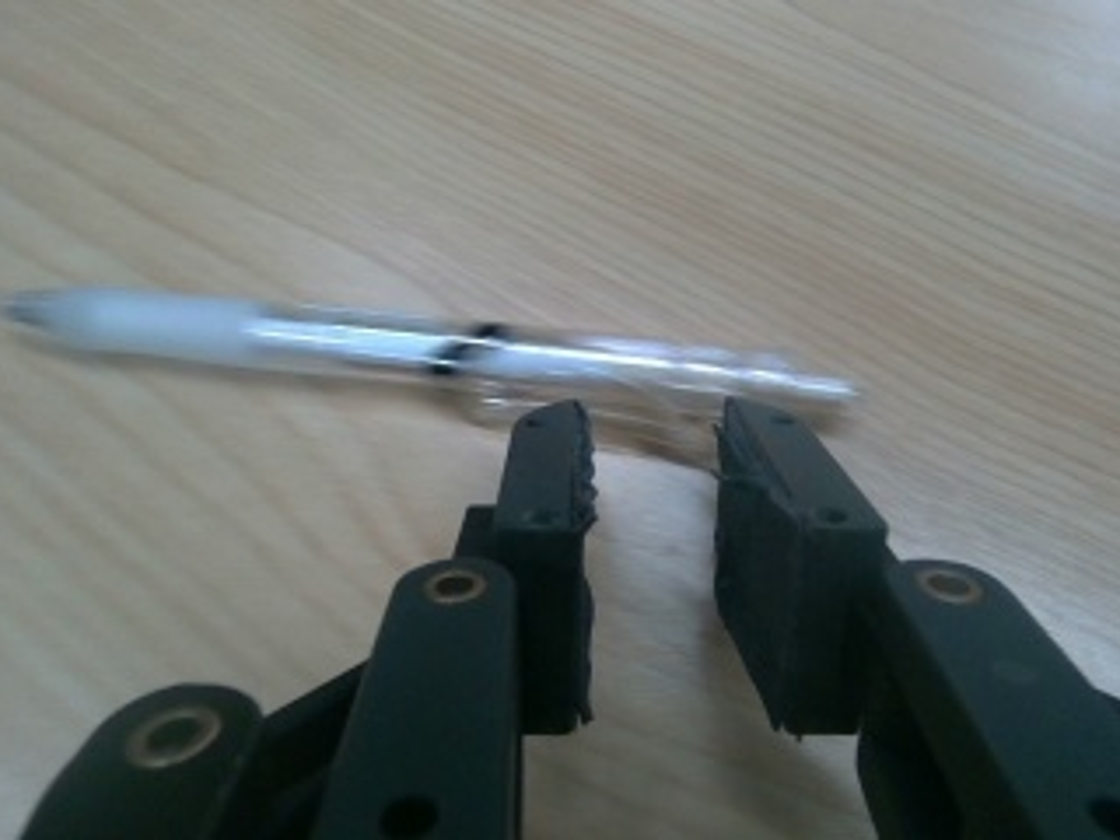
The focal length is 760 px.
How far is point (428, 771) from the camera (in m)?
0.049
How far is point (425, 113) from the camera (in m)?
0.152
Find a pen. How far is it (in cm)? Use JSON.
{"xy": [652, 386], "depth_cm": 11.6}
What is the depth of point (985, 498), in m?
0.112
